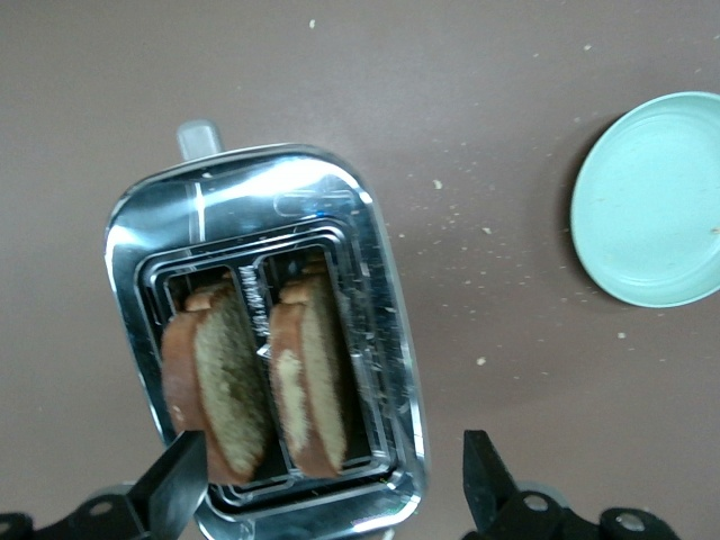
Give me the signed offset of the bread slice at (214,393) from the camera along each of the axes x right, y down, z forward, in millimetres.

-77, 61, 223

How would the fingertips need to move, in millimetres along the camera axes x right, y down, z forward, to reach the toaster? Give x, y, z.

-48, -93, 60

